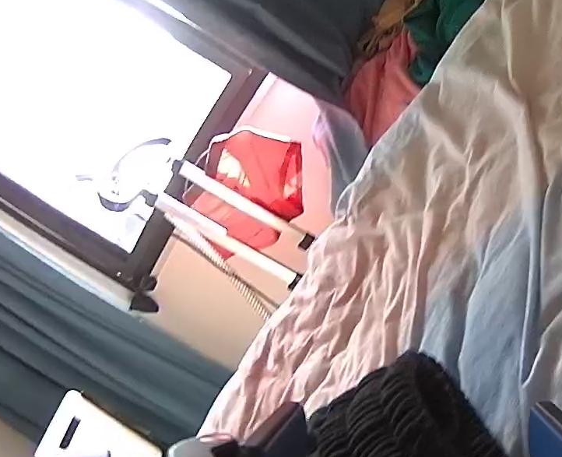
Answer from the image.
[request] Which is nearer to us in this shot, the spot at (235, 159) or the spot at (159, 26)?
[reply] The spot at (235, 159) sits closer.
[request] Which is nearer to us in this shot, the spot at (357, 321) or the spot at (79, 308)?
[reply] The spot at (357, 321) sits closer.
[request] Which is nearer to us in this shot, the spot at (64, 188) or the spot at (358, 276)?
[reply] The spot at (358, 276) sits closer.
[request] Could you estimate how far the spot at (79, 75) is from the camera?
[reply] It's about 2.00 m away.
